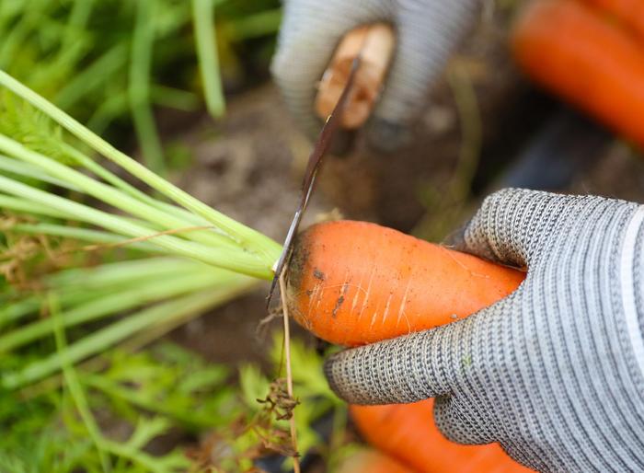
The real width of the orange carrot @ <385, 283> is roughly 5.4 cm.
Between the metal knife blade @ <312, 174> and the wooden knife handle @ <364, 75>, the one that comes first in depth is the metal knife blade.
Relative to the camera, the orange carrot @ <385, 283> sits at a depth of 47.3 cm.
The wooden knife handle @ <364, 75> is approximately 3.0 cm in width.
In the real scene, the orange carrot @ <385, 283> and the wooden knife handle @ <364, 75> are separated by 11.7 cm, point to point.
